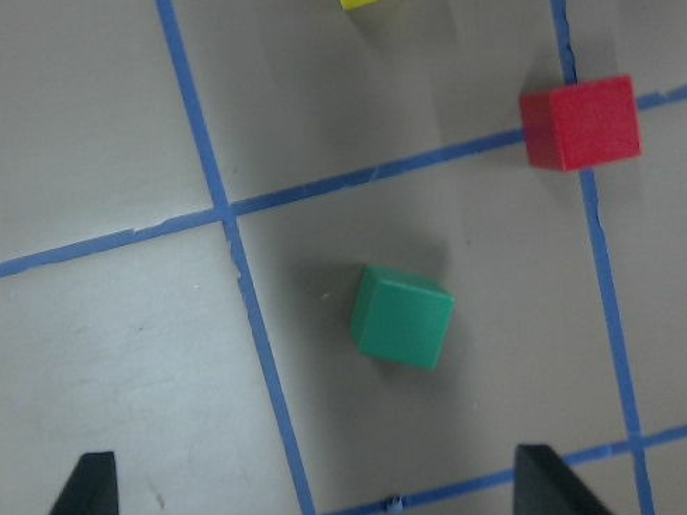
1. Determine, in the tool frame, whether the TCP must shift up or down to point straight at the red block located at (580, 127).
up
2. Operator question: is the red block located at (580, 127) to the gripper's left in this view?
no
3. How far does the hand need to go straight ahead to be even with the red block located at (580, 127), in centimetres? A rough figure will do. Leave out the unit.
24
